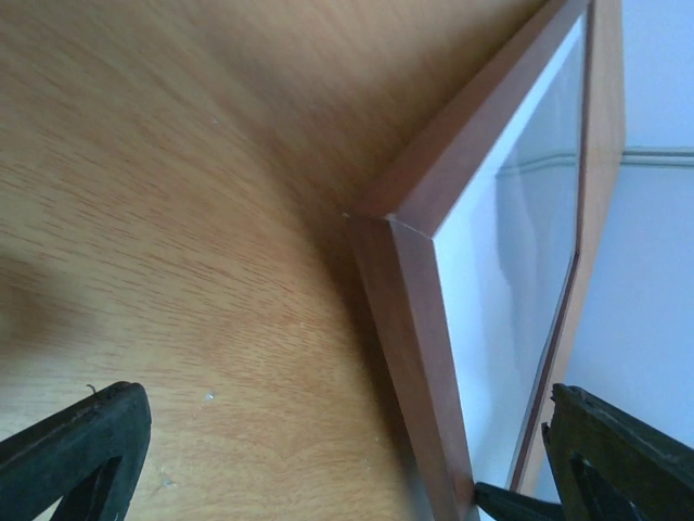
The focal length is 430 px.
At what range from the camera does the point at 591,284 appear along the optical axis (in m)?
0.788

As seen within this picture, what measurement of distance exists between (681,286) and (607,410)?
0.834 metres

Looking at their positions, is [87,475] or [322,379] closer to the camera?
[87,475]

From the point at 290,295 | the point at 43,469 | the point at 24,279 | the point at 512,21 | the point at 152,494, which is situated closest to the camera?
the point at 43,469

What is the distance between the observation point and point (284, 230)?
159 mm

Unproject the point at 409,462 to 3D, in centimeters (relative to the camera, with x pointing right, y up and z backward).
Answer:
(4.5, -13.9, -28.5)

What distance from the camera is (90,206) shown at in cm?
10.6

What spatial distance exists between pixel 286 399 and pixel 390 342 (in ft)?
0.166

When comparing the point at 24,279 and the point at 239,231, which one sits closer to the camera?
the point at 24,279

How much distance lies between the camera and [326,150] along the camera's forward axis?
16.9cm

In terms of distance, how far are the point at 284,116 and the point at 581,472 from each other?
132 mm

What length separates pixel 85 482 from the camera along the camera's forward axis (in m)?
0.081

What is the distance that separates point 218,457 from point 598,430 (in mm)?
127

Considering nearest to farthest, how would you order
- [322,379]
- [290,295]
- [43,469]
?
[43,469] < [290,295] < [322,379]

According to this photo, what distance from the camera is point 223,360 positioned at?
148 millimetres

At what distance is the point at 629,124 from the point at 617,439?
0.897m

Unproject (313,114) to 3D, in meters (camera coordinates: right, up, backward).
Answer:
(-0.011, 0.054, -0.161)

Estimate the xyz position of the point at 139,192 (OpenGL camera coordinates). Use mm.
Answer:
(-56, 18, -115)

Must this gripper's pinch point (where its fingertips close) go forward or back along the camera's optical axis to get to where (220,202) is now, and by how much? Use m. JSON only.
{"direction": "forward", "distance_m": 0.040}

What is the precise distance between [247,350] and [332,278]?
50mm

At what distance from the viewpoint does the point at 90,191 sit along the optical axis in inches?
4.14

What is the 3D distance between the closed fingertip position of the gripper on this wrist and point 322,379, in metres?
0.101

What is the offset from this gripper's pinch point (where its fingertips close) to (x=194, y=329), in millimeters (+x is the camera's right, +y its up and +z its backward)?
(-48, 11, -41)

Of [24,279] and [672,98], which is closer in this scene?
[24,279]

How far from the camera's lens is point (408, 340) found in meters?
0.159

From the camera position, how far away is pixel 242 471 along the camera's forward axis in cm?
16.4

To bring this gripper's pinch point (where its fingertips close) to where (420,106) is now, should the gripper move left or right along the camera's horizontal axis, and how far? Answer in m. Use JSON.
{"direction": "right", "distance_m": 0.039}
